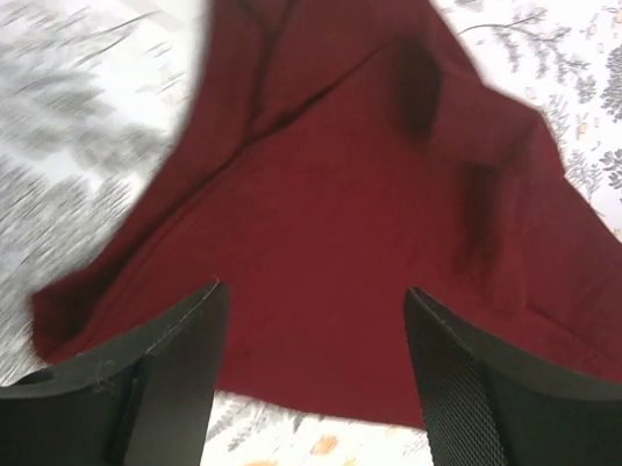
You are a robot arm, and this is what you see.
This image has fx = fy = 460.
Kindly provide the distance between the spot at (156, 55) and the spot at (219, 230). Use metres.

approx. 0.079 m

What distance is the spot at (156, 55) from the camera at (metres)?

approx. 0.186 m

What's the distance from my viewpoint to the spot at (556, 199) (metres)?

approx. 0.320 m

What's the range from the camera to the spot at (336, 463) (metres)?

approx. 0.332 m

